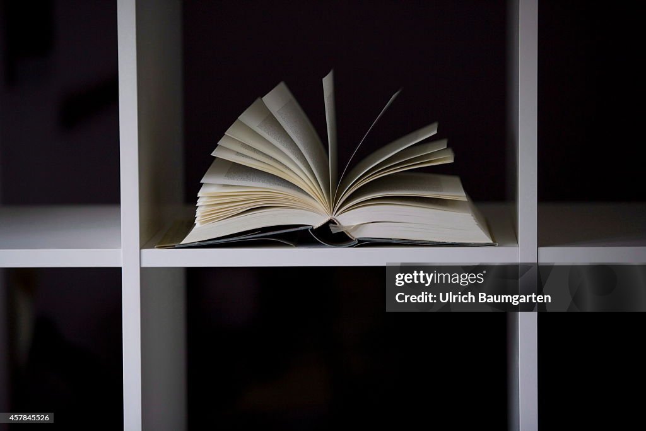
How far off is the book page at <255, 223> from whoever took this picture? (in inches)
33.6
